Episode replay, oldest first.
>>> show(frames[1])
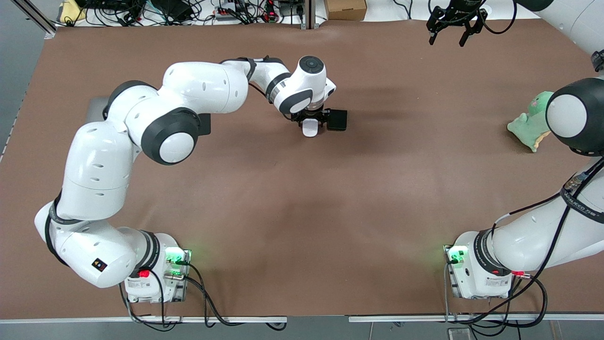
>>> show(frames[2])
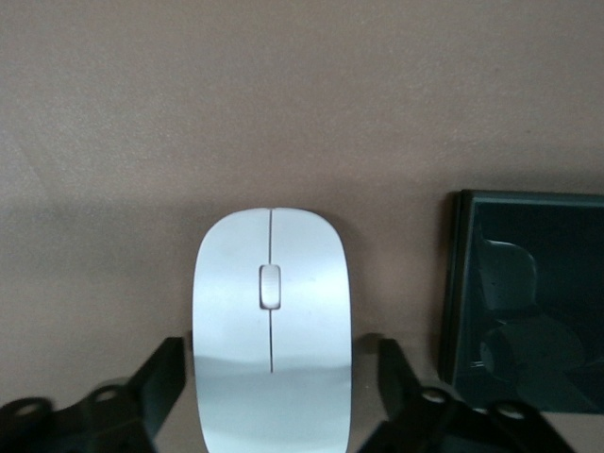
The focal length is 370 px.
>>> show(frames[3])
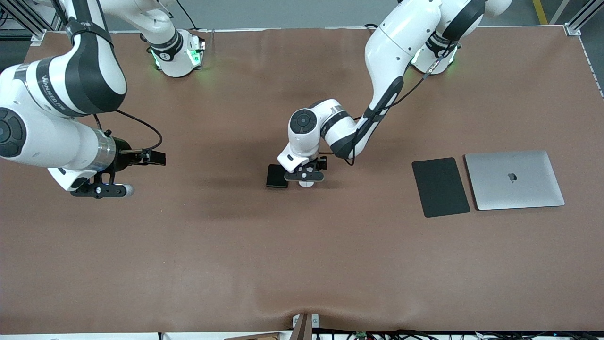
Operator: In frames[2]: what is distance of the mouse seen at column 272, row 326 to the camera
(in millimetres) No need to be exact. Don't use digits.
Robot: One hundred twenty-five millimetres.
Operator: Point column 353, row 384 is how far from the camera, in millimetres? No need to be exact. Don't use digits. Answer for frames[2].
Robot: One hundred fifty-two millimetres.
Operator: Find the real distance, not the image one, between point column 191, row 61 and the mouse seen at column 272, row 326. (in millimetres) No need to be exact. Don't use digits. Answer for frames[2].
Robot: One hundred one millimetres.
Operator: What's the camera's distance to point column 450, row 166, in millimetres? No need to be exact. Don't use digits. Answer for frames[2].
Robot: One hundred thirty-nine millimetres.
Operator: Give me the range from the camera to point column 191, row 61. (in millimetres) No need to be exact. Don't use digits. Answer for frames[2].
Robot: One hundred thirty-six millimetres.
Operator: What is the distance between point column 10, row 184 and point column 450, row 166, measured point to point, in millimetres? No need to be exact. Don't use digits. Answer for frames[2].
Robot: One hundred seventy-two millimetres.
